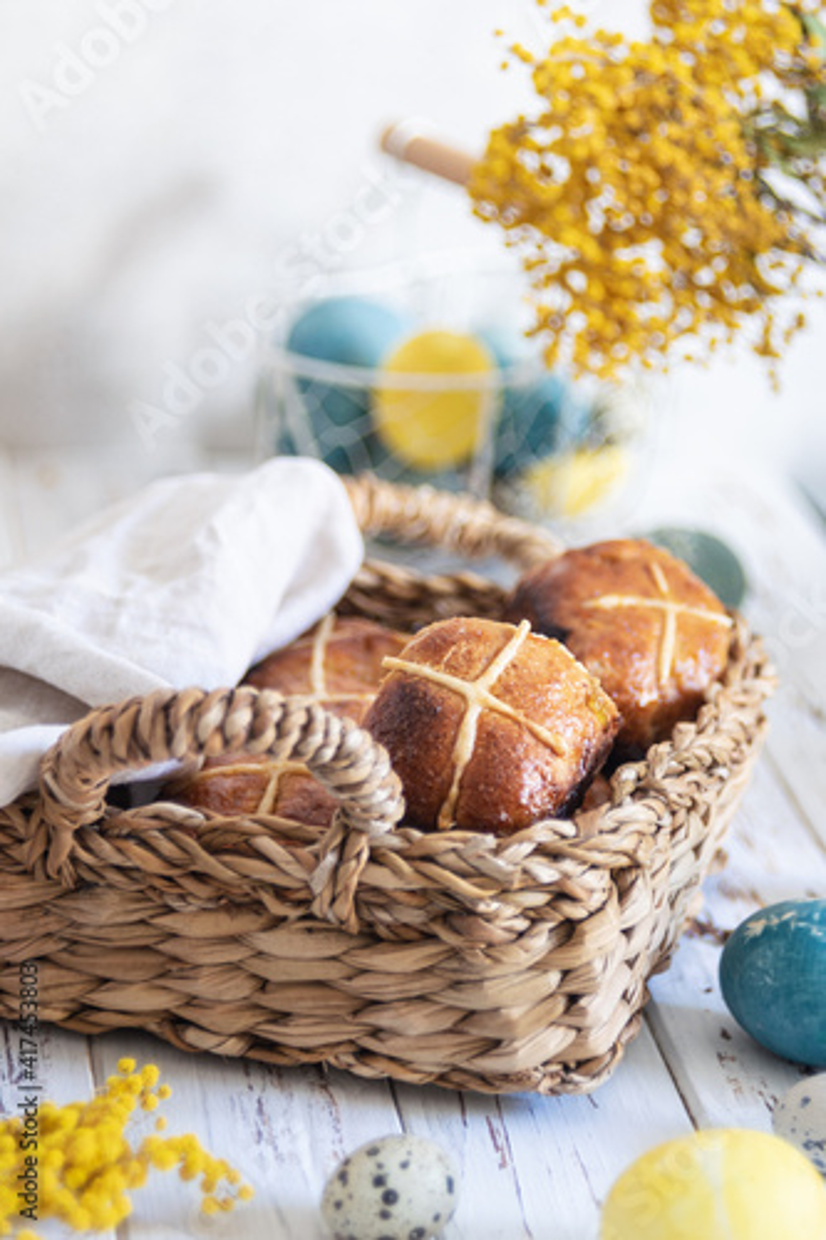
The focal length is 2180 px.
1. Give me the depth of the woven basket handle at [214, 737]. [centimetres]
~50.2 centimeters
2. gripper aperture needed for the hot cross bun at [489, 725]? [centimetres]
~6.2 centimeters
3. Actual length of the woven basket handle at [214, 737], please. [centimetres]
~8.3 centimeters
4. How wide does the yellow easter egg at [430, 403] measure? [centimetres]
~4.2 centimeters
